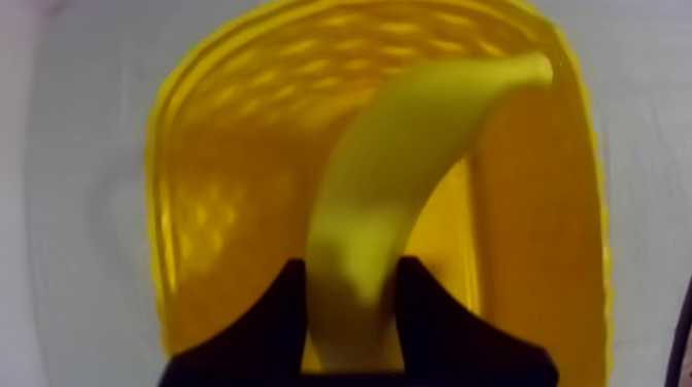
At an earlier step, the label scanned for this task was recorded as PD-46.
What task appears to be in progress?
The gripper appears to be placing a banana into a container or picking it up from one.
Is the surface at column 124, row 35 more distant from the camera than 20 cm? Answer in JSON.
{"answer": true}
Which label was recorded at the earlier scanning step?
The recorded label was PD-46.
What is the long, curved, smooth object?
It is a banana.
Depth to the yellow basket near column 227, row 197, please. (in centimetres) Answer in JSON.
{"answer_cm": 23}
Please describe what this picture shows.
The picture shows a banana between two dark gripper fingers, above a yellow basket resting on a pale surface.
